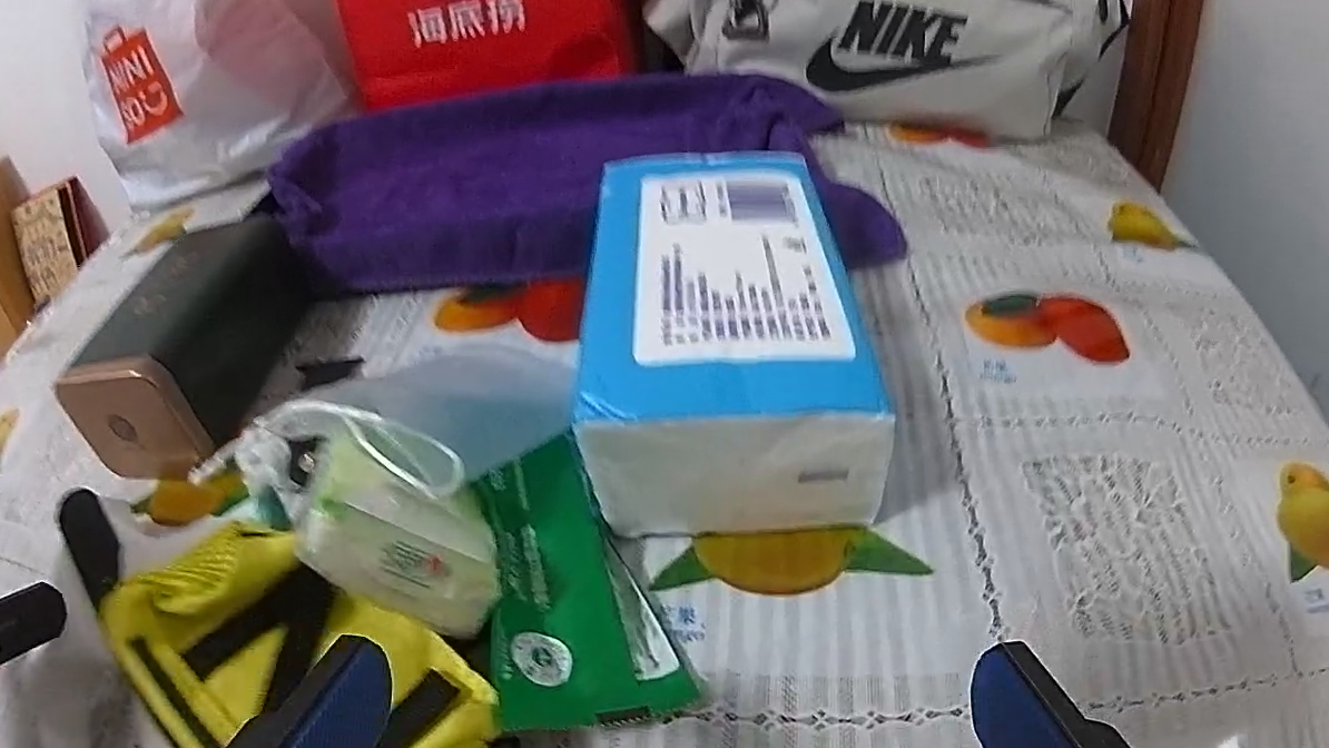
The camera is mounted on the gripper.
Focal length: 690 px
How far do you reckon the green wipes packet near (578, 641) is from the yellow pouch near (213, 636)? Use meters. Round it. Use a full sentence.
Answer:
The distance separating the green wipes packet near (578, 641) and the yellow pouch near (213, 636) is roughly 0.10 meters.
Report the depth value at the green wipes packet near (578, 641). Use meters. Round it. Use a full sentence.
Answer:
Relative to the camera, the green wipes packet near (578, 641) sits at a depth of 0.18 meters.
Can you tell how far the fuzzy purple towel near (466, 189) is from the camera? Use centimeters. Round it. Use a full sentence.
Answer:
The z-distance from the camera to the fuzzy purple towel near (466, 189) is 40 centimeters.
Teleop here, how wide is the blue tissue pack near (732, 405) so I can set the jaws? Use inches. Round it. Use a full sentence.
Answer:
The estimated width of the blue tissue pack near (732, 405) is 3 inches.
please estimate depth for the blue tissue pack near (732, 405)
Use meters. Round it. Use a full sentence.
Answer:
The blue tissue pack near (732, 405) is at a depth of 0.18 meters.
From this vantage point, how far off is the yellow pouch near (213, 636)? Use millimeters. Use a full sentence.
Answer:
The distance between the lens and the yellow pouch near (213, 636) is 143 millimeters.
